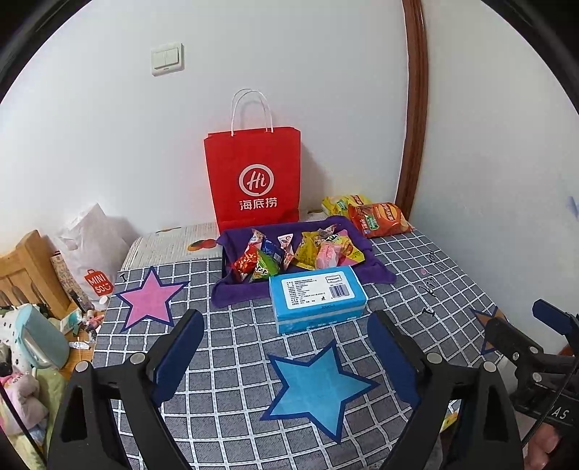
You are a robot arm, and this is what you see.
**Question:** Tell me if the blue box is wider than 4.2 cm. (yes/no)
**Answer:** Yes

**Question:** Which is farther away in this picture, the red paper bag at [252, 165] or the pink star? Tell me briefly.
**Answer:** The red paper bag.

